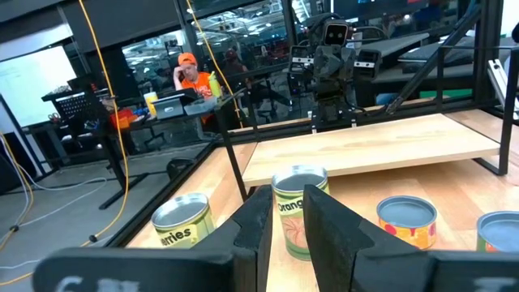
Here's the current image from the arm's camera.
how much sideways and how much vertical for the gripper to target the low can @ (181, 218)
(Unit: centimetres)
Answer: left 10.6 cm / down 12.7 cm
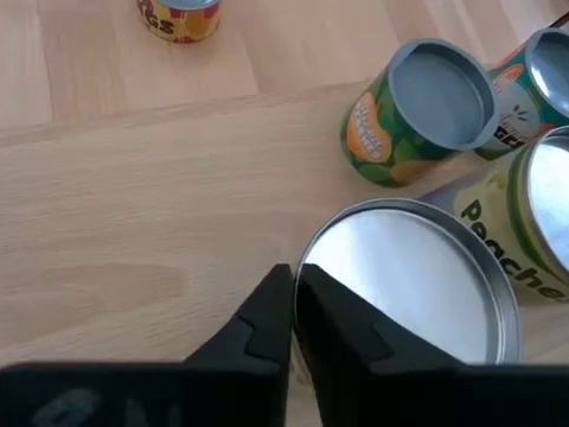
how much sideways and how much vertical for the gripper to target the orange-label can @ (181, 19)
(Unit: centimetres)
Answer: left 6.8 cm / up 8.7 cm
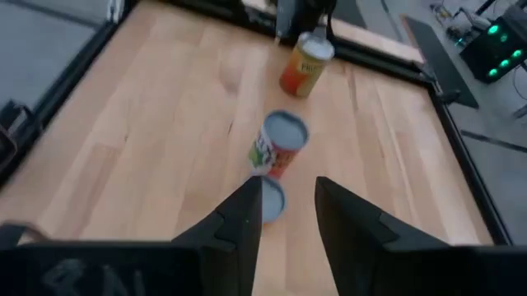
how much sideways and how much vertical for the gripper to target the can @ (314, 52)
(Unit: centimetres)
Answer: right 7.2 cm / up 4.8 cm
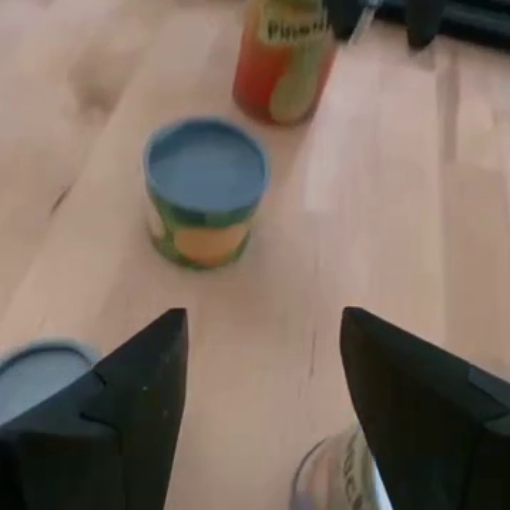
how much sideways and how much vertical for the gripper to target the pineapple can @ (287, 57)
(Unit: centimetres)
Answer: right 2.5 cm / up 7.0 cm
